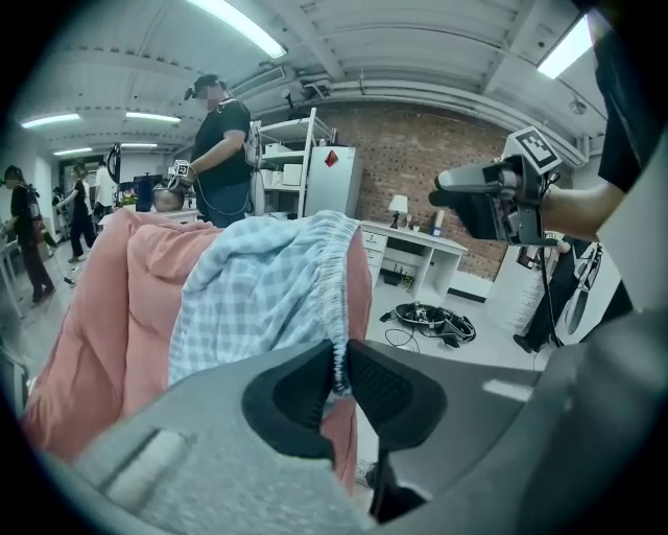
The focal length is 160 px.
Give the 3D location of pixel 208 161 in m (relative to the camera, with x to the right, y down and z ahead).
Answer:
(-0.770, -0.595, 0.681)

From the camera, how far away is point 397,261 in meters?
2.10

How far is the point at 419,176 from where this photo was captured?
1.79 metres

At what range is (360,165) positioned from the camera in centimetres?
179.4

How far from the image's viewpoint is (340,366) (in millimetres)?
99

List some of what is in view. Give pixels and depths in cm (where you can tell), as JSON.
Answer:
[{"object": "pink cover", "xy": [124, 315]}, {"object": "garment", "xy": [260, 294], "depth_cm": 14.4}]

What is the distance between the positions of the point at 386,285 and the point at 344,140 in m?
2.16

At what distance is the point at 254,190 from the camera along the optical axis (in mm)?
1016

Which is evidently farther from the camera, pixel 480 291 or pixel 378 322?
pixel 480 291

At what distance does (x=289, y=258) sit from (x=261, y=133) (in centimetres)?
277.2

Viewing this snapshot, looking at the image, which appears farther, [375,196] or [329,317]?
[375,196]

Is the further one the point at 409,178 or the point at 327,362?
the point at 409,178

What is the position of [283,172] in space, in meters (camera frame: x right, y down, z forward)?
(-0.699, -1.136, 1.805)

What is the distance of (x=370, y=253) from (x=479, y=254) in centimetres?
159.6

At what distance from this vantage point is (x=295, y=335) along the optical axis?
12.7cm

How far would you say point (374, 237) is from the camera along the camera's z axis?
1713 millimetres

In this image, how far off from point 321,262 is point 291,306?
0.05 m

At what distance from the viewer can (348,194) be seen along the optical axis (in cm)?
164.8
